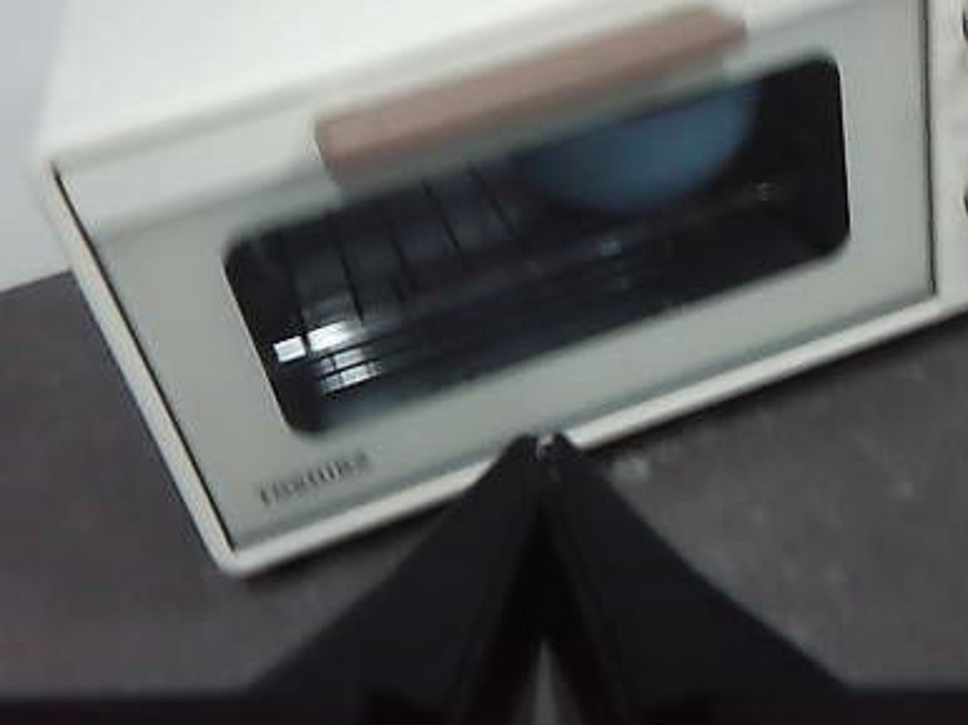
Prompt: How far should the hand move laterally to line up with the blue bowl at (x=645, y=154), in cm?
Response: 3.7 centimeters to the right.

Prompt: What side-to-side motion aligns the claw with the oven at (x=573, y=141), in cm?
Response: 1.1 centimeters to the right.

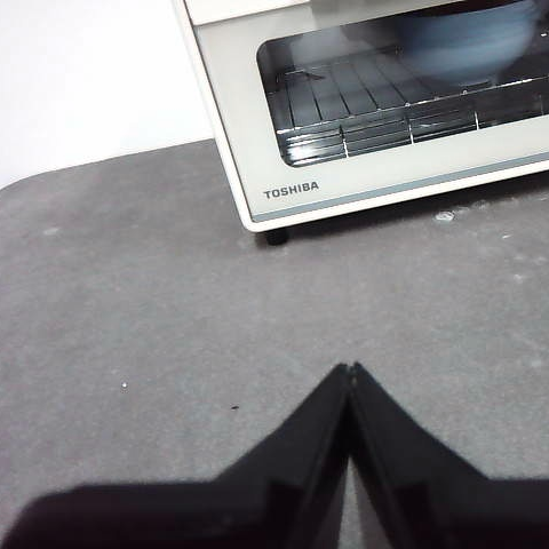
Prompt: How far should the hand move laterally to line up with the oven at (x=432, y=103), in cm?
Response: 6.1 centimeters to the right.

